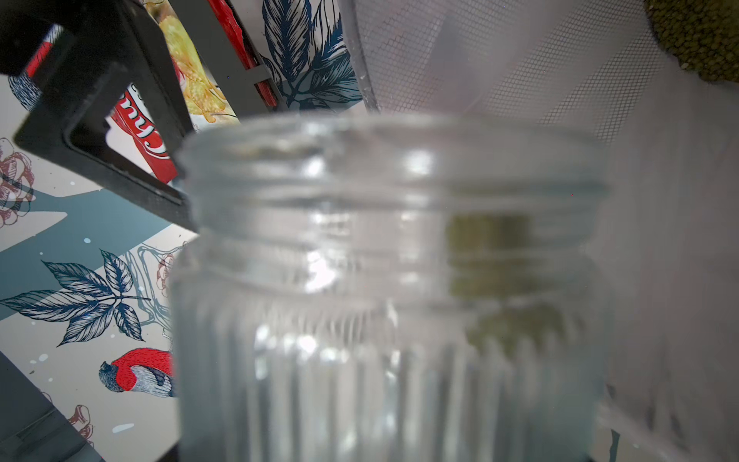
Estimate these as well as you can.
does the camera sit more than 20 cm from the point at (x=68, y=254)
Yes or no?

yes

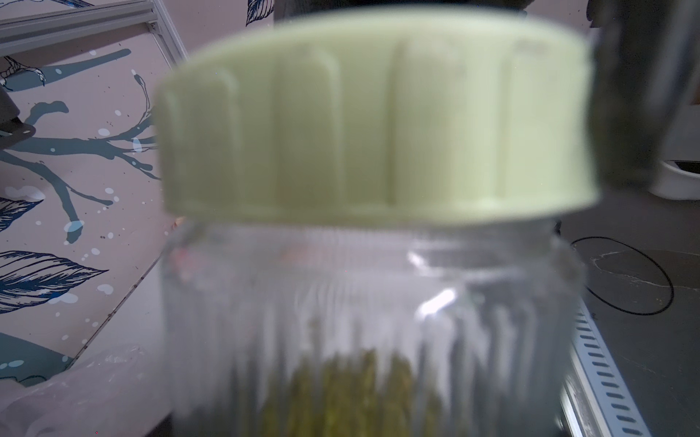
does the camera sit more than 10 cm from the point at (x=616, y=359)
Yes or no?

yes

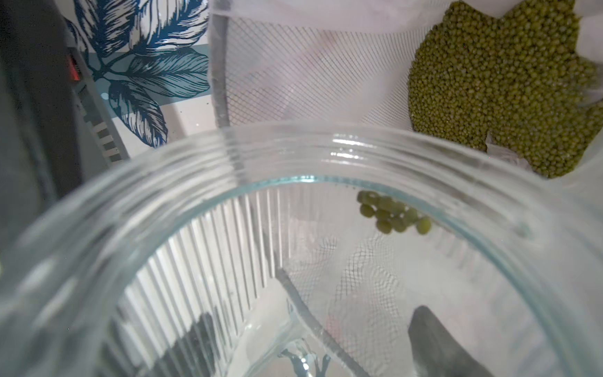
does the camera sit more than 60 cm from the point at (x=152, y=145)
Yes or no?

no

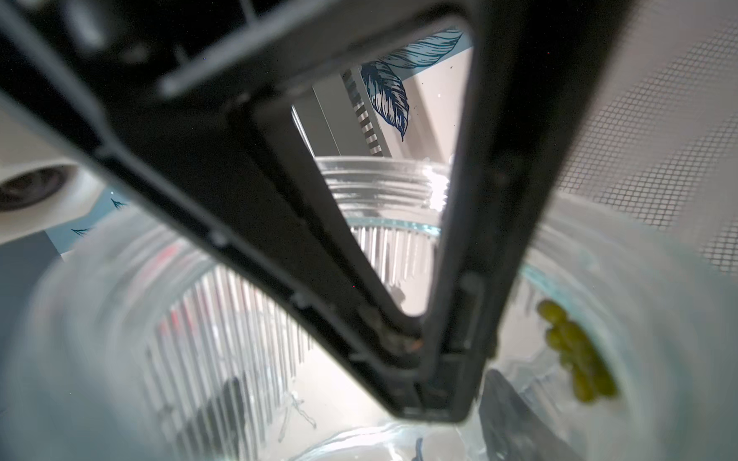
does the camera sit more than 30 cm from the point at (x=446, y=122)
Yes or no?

yes

